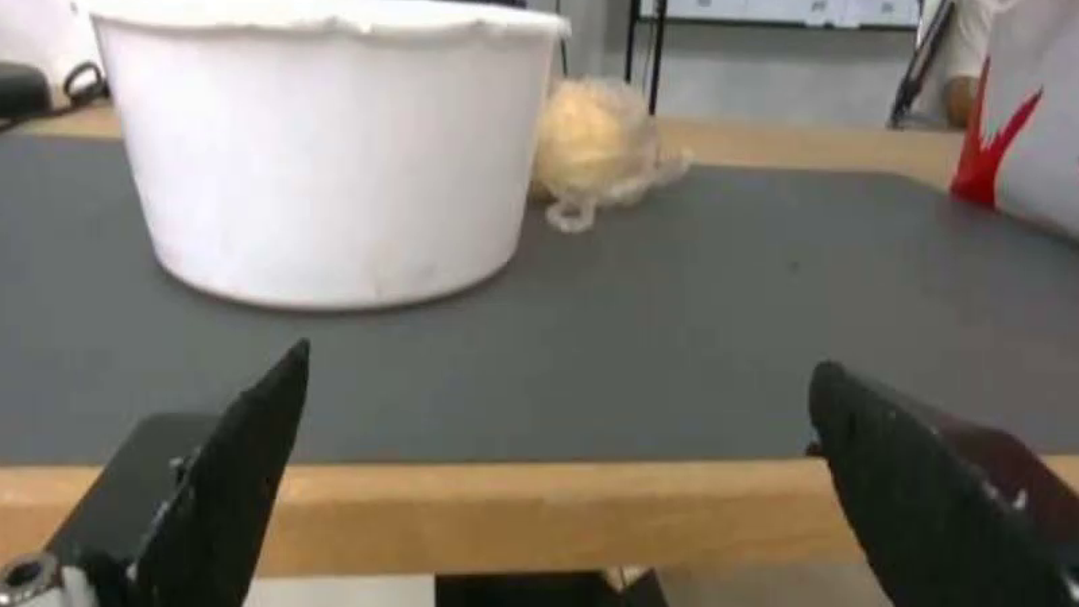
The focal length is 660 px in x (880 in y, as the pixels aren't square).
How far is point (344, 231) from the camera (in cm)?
27.2
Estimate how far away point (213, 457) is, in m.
0.096
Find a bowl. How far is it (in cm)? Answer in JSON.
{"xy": [332, 151], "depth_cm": 25.7}
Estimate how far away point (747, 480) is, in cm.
22.1
